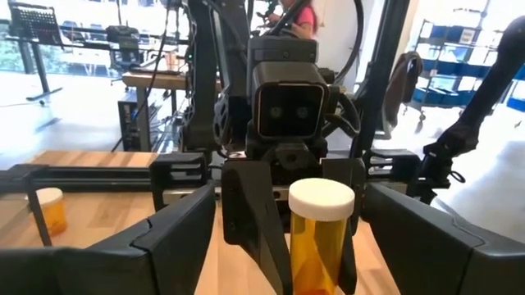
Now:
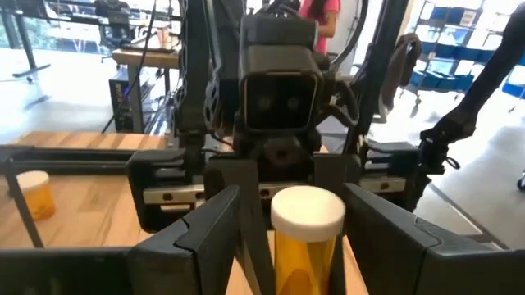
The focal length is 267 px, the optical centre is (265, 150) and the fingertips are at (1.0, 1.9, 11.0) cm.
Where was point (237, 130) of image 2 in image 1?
[250, 138]
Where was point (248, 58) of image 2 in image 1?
[261, 71]
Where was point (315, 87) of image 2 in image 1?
[322, 97]
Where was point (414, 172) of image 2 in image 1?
[414, 177]
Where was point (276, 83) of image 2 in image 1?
[286, 93]
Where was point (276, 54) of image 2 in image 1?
[285, 68]
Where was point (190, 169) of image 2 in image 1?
[204, 174]
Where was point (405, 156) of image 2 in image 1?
[405, 161]
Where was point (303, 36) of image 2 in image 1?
[305, 54]
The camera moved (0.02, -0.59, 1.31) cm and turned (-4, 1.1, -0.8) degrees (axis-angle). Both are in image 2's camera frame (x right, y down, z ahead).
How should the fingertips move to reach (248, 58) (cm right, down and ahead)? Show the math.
In image 1: (261, 71)
Lens distortion: small
With the camera's turn undone = (261, 71) rotated by (4, -1.1, 0.8) degrees = (257, 50)
Shift in x = 257 - 248 = 9 px, too small to triangulate
Depth ~ 15.8 cm
Right of the camera = (x - centre x) * depth / focal length = (248 - 265) * 15.8 / 267 = -1.0 cm
Down from the camera = (y - centre y) * depth / focal length = (58 - 150) * 15.8 / 267 = -5.4 cm
Offset = (right, down, depth) - fingertips = (-1.0, -5.4, 15.8) - (1.0, 1.9, 11.0) = (-2.0, -7.3, 4.8) cm
Between the fingers? no
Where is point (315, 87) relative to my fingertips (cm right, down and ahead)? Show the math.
In image 1: (322, 97)
Lens distortion: small
With the camera's turn undone = (322, 97) rotated by (4, -1.1, 0.8) degrees = (318, 78)
Shift in y = 78 - 87 = -9 px, too small to triangulate
Depth ~ 15.9 cm
Right of the camera = (x - centre x) * depth / focal length = (315 - 265) * 15.9 / 267 = 3.0 cm
Down from the camera = (y - centre y) * depth / focal length = (87 - 150) * 15.9 / 267 = -3.8 cm
Offset = (right, down, depth) - fingertips = (3.0, -3.8, 15.9) - (1.0, 1.9, 11.0) = (2.0, -5.7, 4.9) cm
Between the fingers? no
